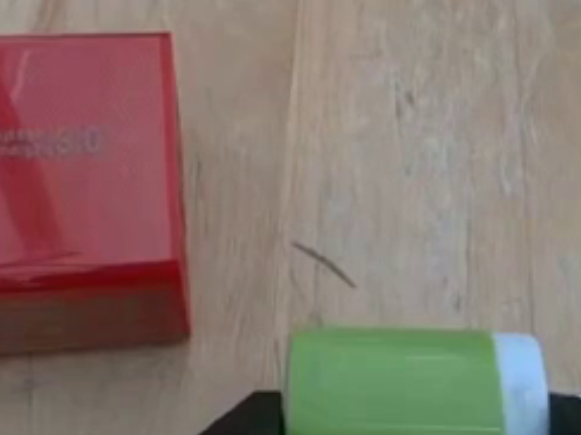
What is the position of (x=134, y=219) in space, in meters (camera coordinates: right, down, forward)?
(-0.022, 0.001, 0.110)

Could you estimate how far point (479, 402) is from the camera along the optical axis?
0.098m

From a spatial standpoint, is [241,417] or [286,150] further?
[286,150]

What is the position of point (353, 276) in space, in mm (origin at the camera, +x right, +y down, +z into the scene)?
(11, 11, 135)

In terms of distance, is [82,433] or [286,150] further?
[286,150]

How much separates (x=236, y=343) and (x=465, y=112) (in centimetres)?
6.6

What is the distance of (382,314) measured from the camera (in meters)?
0.132

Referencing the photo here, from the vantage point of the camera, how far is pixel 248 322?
0.130 meters

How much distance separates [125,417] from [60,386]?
0.012 m

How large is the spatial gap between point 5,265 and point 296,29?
8.2 centimetres

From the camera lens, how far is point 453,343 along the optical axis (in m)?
0.105

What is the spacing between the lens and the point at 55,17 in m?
0.159

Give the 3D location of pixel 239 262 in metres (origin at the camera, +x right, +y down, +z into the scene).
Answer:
(-0.009, 0.008, 0.135)

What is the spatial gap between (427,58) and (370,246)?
0.149 ft

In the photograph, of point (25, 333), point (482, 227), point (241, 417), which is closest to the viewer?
point (241, 417)

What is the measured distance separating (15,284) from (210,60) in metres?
0.068

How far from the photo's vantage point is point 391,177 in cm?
14.6

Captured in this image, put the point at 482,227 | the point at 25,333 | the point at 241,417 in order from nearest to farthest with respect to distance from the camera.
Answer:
the point at 241,417 → the point at 25,333 → the point at 482,227

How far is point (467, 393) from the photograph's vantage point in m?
0.098

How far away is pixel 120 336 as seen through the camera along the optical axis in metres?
0.122

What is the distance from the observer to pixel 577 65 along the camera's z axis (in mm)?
162

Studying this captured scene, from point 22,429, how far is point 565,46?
0.129 metres

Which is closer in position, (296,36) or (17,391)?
(17,391)
